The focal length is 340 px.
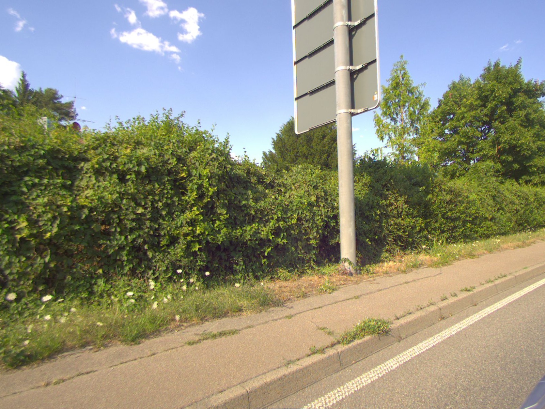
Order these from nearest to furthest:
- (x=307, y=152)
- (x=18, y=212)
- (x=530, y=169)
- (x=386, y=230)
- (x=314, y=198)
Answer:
(x=18, y=212)
(x=314, y=198)
(x=386, y=230)
(x=307, y=152)
(x=530, y=169)

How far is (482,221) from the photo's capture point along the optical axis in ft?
37.7

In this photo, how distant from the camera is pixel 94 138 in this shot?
4890 millimetres

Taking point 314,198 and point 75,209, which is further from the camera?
point 314,198

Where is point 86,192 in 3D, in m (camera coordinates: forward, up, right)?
(4.40, 0.15, -2.34)

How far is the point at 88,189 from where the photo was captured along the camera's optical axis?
4.46m

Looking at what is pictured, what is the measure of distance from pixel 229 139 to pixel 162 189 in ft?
6.92

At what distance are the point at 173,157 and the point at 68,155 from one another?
4.42 feet

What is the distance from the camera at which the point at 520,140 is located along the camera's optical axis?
18.6 metres

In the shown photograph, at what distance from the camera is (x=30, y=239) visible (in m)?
4.03

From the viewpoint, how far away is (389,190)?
8171 mm

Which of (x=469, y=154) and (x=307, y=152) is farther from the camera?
(x=469, y=154)

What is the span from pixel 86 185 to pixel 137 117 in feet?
4.92

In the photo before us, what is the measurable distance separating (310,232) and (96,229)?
11.8ft

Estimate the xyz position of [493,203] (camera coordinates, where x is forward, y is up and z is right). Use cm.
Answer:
(1198, 2, 810)

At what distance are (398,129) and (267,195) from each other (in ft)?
46.8

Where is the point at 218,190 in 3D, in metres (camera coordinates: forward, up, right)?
(5.33, 0.22, -0.84)

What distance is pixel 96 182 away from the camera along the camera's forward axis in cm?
455

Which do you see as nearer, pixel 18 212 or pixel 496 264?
pixel 18 212

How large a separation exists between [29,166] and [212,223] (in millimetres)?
2370

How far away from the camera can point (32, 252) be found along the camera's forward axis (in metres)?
4.11

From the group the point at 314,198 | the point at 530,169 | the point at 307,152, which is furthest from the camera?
the point at 530,169

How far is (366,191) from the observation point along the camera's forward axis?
25.4 ft
